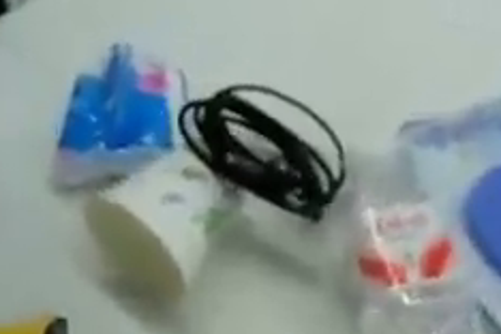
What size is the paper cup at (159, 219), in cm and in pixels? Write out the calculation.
True size ≈ 5.6 cm
Edge pixels: (119, 183), (202, 258)
Apparent size = √((202 - 119)² + (258 - 183)²) = 112 px
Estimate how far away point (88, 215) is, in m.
0.22
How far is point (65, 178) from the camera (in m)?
0.29
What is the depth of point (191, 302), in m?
0.23
